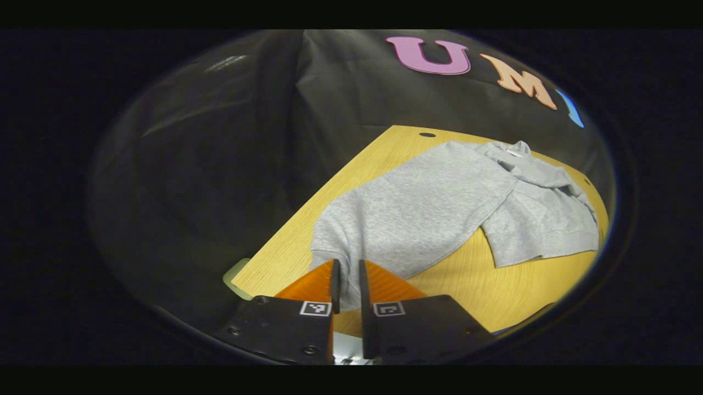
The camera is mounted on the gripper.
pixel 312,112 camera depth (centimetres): 59
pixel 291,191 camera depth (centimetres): 66
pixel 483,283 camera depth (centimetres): 11
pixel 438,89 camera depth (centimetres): 43
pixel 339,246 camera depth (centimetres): 15
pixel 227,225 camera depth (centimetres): 42
